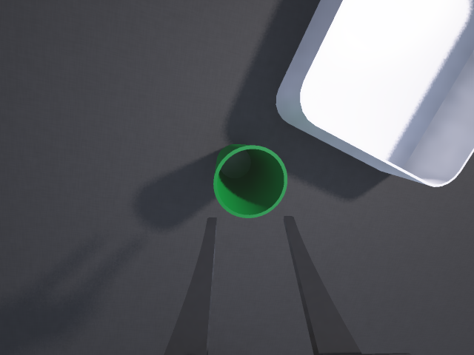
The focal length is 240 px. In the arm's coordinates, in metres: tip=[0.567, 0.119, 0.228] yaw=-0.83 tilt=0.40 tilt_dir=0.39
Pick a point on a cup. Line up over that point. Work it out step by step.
Cup: pixel (249, 180)
Going straight down, the gripper lands at: (227, 174)
Error right in the image ~ 0.023 m
Error up in the image ~ -0.005 m
Image right, in the arm's axes = (cos(yaw), sin(yaw)) = (cos(-0.83), sin(-0.83)) = (0.675, -0.738)
Image up, in the arm's axes = (-sin(yaw), cos(yaw)) = (0.738, 0.675)
Move = error right * image right + error up * image up = 0.023 * (0.675, -0.738) + (-0.005) * (0.738, 0.675) = (0.012, -0.020) m
Goal = tip + move = (0.567, 0.119) + (0.012, -0.020) = (0.579, 0.099) m
Length of the move = sqrt(0.012**2 + (-0.020)**2) = 0.023 m
Already lined up (within 0.02 m)? 0.023 >= 0.02, so no
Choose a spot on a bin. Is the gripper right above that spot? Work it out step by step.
Bin: pixel (388, 84)
Going straight down, the gripper lands at: (227, 174)
Error right in the image ~ 0.207 m
Error up in the image ~ 0.105 m
Image right, in the arm's axes = (cos(yaw), sin(yaw)) = (cos(-0.83), sin(-0.83)) = (0.675, -0.738)
Image up, in the arm's axes = (-sin(yaw), cos(yaw)) = (0.738, 0.675)
Move = error right * image right + error up * image up = 0.207 * (0.675, -0.738) + 0.105 * (0.738, 0.675) = (0.217, -0.082) m
Goal = tip + move = (0.567, 0.119) + (0.217, -0.082) = (0.784, 0.037) m
Length of the move = sqrt(0.217**2 + (-0.082)**2) = 0.232 m
Lined up (within 0.02 m)? 0.232 >= 0.02, so no
